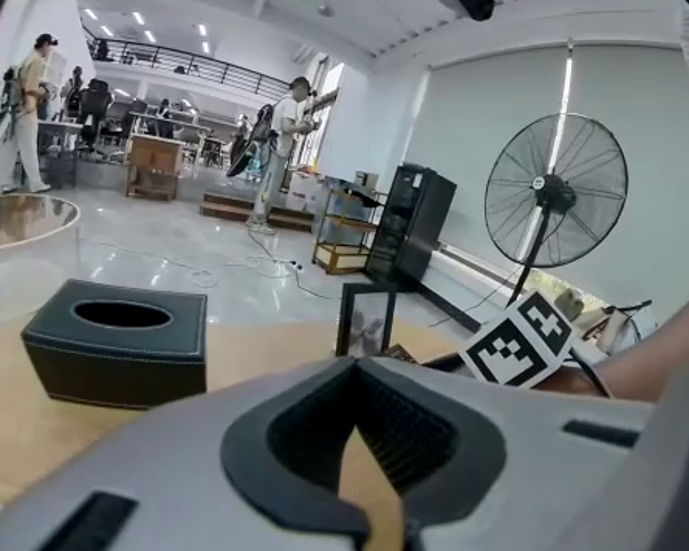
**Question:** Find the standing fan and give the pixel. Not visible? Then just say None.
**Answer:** (556,194)

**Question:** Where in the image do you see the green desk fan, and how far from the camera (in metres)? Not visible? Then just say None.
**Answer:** None

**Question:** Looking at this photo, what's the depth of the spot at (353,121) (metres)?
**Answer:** Estimated at 3.54 m.

